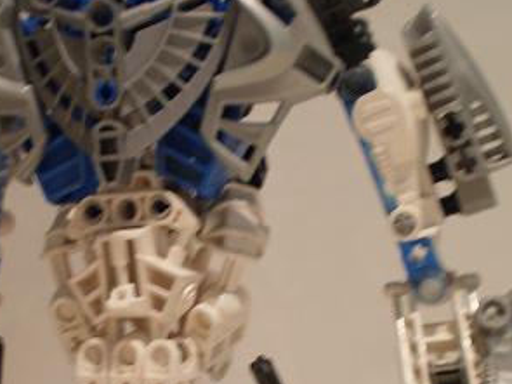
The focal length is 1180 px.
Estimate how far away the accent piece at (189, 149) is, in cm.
24.1
